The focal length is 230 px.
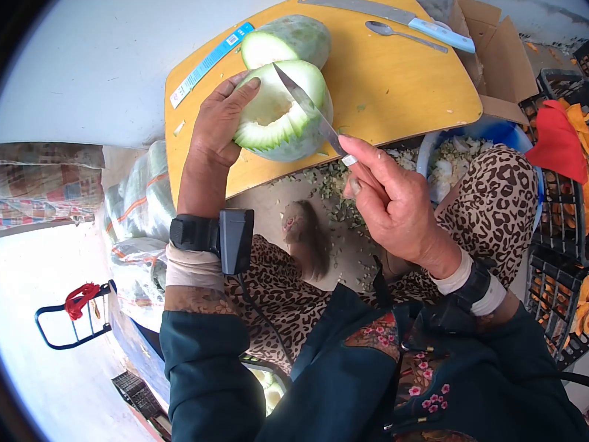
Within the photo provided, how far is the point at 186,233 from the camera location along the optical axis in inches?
8.34

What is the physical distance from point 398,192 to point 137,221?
76.4 cm

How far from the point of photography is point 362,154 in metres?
0.177

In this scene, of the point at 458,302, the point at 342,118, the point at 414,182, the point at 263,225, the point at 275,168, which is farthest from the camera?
the point at 263,225

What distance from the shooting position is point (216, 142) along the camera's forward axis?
221 mm

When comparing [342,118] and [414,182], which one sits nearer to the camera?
[414,182]

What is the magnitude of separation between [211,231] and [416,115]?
311 millimetres

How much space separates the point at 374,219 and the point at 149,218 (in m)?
0.647

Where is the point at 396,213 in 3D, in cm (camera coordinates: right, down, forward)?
(8.7, -0.7, 18.1)

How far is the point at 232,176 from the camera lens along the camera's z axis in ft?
1.230

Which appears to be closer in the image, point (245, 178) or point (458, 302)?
point (458, 302)

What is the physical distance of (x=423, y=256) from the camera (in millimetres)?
188

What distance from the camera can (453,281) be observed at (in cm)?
19.0

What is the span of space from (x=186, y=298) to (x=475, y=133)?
70.2cm

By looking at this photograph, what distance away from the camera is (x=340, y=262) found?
0.631 m

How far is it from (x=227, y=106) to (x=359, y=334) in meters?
0.280

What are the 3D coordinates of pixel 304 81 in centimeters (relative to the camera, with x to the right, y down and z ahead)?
(0.7, -15.1, 21.3)

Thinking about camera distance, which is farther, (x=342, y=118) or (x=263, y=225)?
(x=263, y=225)

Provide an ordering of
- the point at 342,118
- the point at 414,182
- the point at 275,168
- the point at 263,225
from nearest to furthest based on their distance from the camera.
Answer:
the point at 414,182 < the point at 342,118 < the point at 275,168 < the point at 263,225

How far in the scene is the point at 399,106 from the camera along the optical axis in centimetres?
27.5

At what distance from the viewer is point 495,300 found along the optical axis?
17.6cm

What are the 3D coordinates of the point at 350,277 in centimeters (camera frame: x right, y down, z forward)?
(15.9, 16.1, 62.2)

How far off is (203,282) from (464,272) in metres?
0.277
